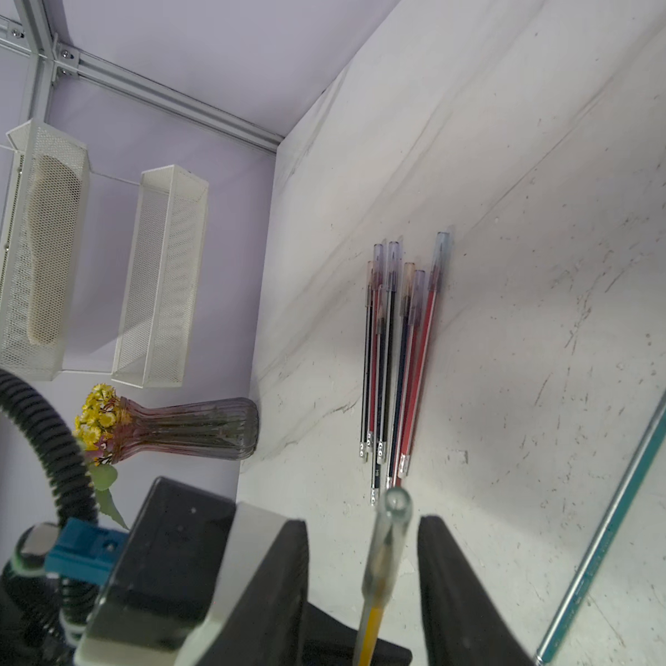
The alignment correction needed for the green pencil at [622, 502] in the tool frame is 12.8 cm to the right and 6.6 cm down.
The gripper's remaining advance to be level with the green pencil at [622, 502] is 6.5 cm.
